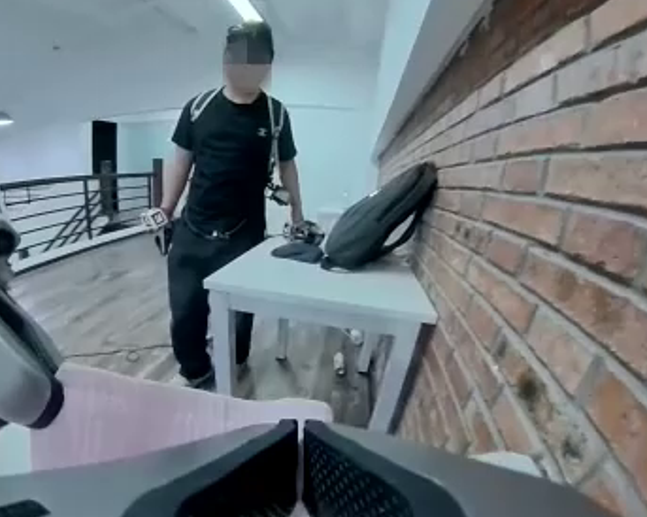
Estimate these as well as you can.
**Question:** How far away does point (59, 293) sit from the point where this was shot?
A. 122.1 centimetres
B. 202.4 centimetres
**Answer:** B. 202.4 centimetres

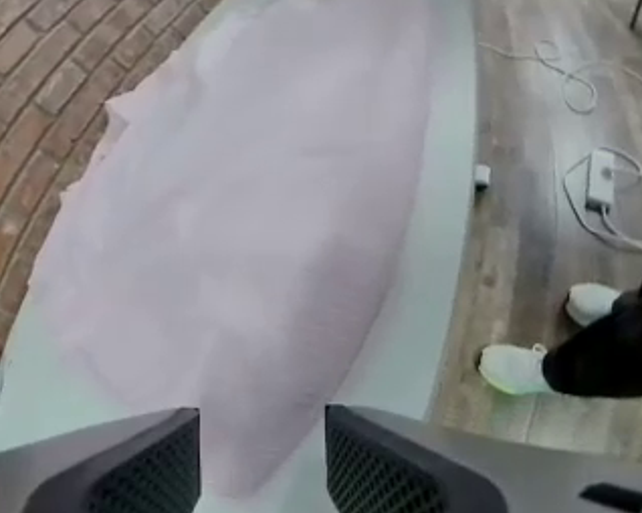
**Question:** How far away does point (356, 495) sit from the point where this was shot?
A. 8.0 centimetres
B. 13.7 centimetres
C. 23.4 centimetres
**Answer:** A. 8.0 centimetres

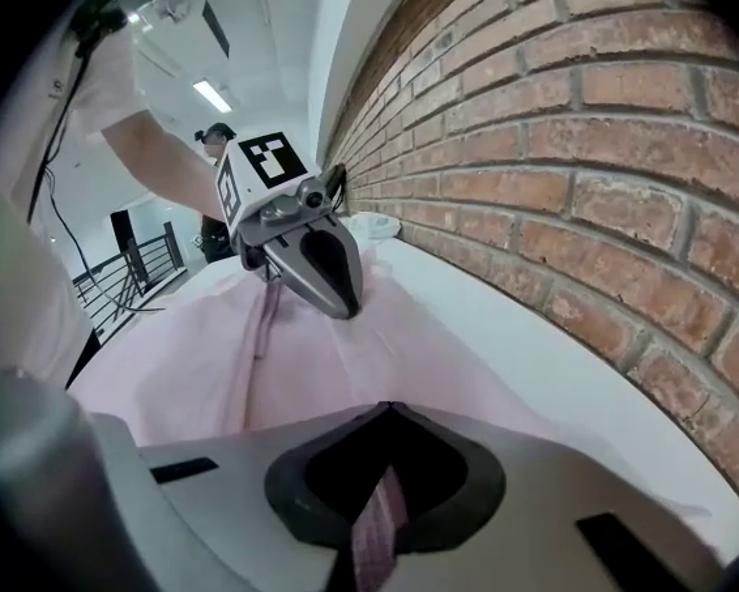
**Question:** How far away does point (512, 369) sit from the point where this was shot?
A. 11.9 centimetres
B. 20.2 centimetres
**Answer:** A. 11.9 centimetres

